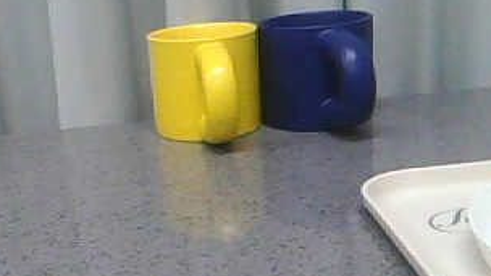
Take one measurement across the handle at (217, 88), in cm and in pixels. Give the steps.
Physical size ≈ 7.4 cm
Edges: (214, 42), (222, 142)
Apparent size = √((222 − 214)² + (142 − 42)²) = 100 px
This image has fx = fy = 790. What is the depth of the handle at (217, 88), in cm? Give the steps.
Distance = focal length × physical size ÷ apparent size = 790 × 7.4 ÷ 100 = 58.5 cm
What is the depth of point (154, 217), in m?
0.474
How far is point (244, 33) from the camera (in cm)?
60.4
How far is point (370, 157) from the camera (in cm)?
54.2
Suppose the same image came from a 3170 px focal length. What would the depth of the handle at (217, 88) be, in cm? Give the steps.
Distance = focal length × physical size ÷ apparent size = 3170 × 7.4 ÷ 100 = 234.6 cm
